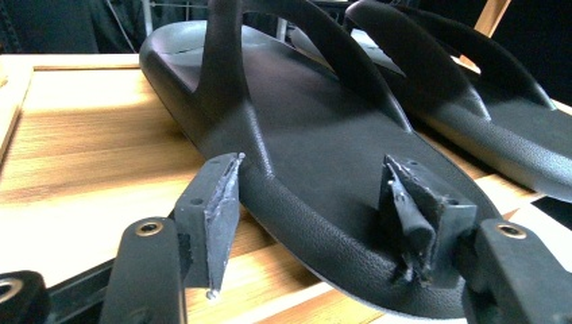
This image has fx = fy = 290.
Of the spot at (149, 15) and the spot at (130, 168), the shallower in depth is the spot at (130, 168).
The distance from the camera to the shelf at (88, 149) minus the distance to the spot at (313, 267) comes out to seven centimetres.
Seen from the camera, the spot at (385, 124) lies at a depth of sixteen centimetres.
